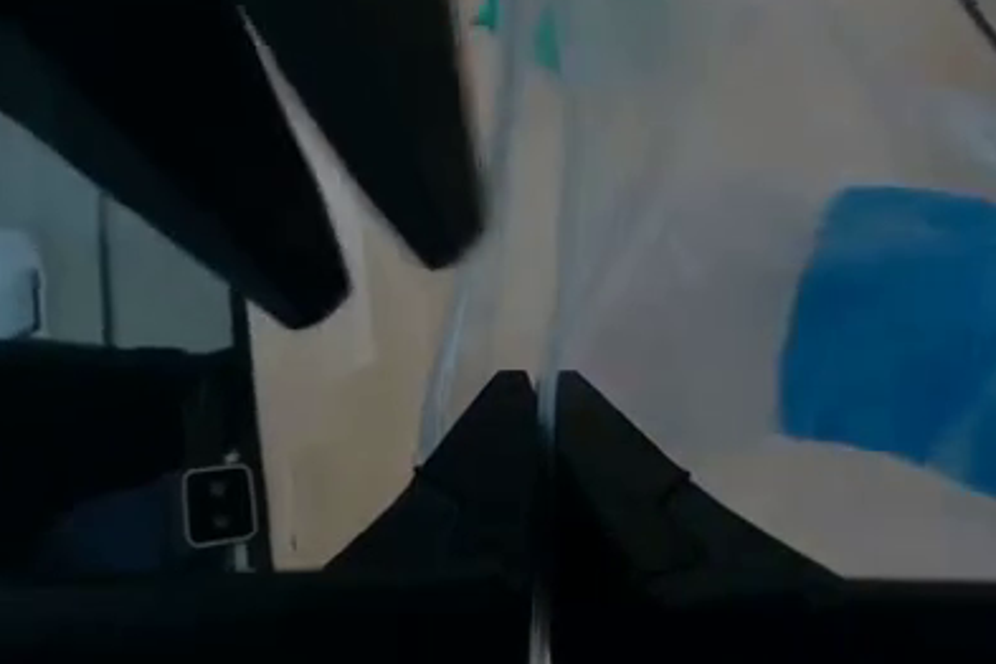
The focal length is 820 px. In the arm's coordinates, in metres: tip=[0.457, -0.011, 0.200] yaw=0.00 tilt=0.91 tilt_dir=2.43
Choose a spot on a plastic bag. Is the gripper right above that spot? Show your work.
Plastic bag: pixel (779, 249)
Where the gripper would land: (925, 408)
Offset right in the picture ≈ -0.040 m
Offset up in the picture ≈ 0.054 m
Picture right, in the arm's axes = (cos(yaw), sin(yaw)) = (cos(0.00), sin(0.00)) = (1.000, 0.000)
Picture up, in the arm's axes = (-sin(yaw), cos(yaw)) = (0.000, 1.000)
Move = offset right × picture right + offset up × picture up = -0.040 × (1.000, 0.000) + 0.054 × (0.000, 1.000) = (-0.040, 0.054) m
Target = tip + move = (0.457, -0.011) + (-0.040, 0.054) = (0.417, 0.043) m
Distance to move = √((-0.040)² + 0.054²) = 0.067 m
Lined up (within 0.02 m)? 0.067 ≥ 0.02, so no
